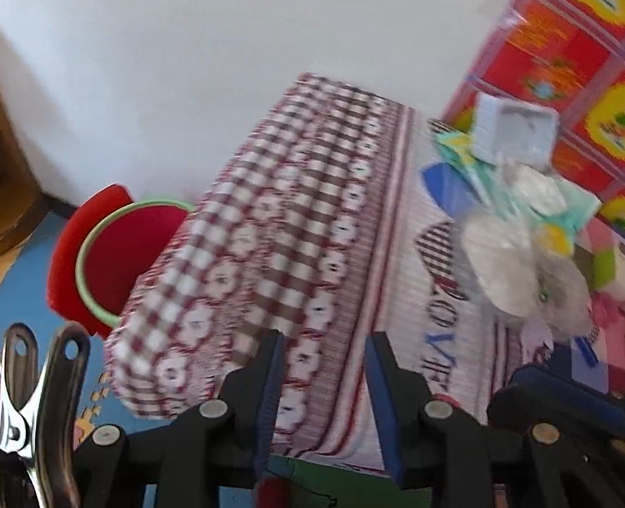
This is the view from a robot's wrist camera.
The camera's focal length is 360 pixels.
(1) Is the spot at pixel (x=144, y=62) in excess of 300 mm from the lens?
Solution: Yes.
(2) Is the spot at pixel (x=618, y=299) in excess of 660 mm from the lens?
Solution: No.
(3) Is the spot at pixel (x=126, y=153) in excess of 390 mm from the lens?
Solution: Yes.
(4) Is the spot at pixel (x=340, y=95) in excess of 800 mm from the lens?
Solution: No.
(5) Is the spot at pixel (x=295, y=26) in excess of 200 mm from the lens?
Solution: Yes.
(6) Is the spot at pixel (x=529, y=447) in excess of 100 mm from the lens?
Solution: No.
